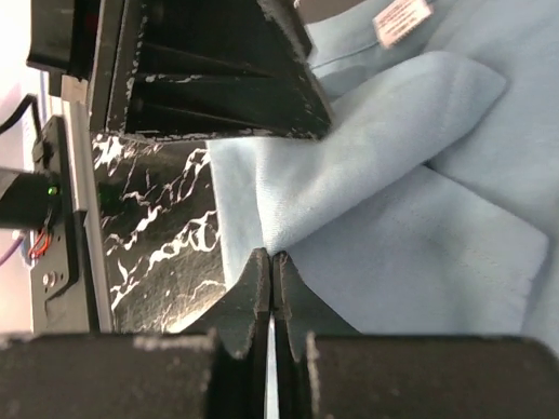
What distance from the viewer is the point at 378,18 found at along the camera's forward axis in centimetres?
20.2

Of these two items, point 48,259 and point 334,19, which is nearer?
point 334,19

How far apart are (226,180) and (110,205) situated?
0.176m

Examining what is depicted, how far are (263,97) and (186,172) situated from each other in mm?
180

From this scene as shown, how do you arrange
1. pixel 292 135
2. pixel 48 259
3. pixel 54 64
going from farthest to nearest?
pixel 48 259, pixel 292 135, pixel 54 64

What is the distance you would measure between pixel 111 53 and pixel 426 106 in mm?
112

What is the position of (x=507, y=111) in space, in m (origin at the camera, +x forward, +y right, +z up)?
(0.164, 0.089, 0.038)

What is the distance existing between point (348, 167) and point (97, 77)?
8.8 centimetres

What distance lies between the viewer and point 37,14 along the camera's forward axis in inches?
4.09

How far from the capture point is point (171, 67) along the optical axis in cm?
11.9

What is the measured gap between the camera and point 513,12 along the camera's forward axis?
0.544ft

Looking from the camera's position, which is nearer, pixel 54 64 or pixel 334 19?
pixel 54 64

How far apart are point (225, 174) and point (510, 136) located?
0.154 m

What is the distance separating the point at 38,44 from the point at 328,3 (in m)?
0.173

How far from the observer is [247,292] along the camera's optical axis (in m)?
0.102

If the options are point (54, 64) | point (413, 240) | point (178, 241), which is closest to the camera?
point (54, 64)

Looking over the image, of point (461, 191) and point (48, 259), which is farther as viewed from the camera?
point (48, 259)

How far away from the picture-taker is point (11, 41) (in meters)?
0.612

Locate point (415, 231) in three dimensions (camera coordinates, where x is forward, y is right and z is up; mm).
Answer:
(179, 58, -9)

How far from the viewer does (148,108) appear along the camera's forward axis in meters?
0.131

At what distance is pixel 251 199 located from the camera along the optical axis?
0.793 feet

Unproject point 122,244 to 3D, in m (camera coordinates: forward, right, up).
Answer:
(0.360, -0.134, -0.030)

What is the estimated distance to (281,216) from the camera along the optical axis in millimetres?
149
